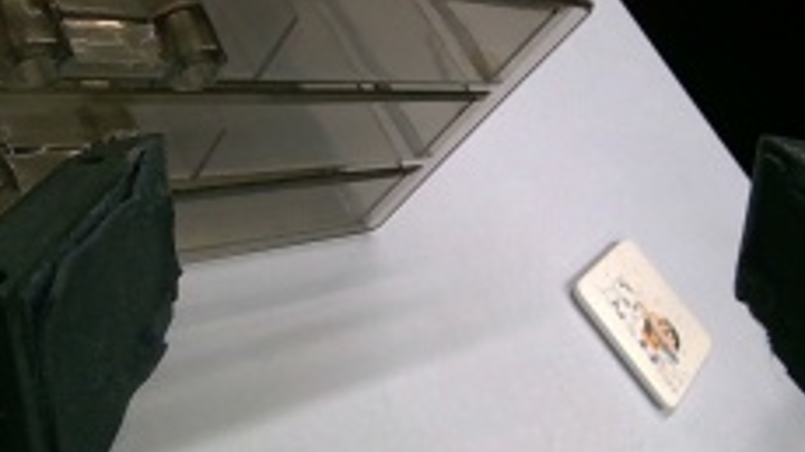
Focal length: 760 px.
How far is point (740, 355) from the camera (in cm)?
34.0
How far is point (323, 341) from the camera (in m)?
0.212
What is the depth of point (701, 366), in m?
0.309
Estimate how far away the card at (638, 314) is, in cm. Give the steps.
Physical size ≈ 6.0 cm
Opposite edges: (595, 260), (692, 381)
Size in pixels = sqrt((692 - 595)^2 + (381 - 260)^2) = 155 px
Depth = focal length * physical size / size in pixels = 760 * 6.0 / 155 = 29.4 cm
